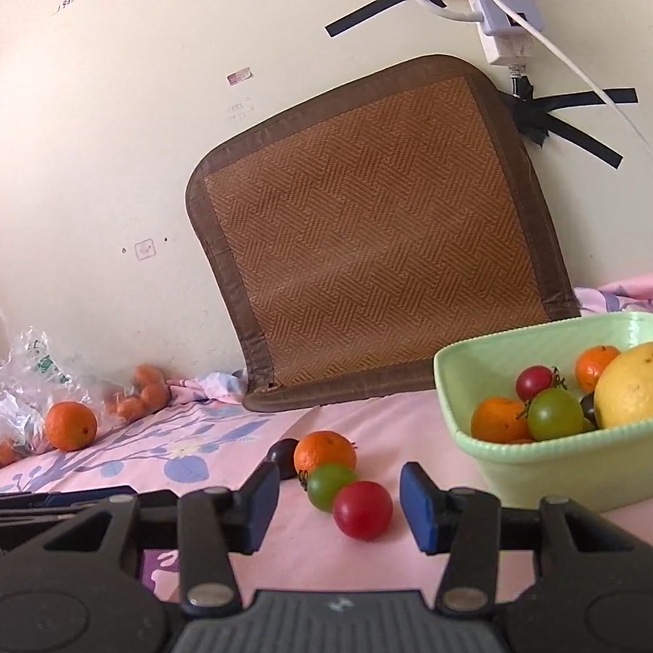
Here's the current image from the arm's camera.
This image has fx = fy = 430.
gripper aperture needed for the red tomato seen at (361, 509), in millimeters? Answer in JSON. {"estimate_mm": 29}
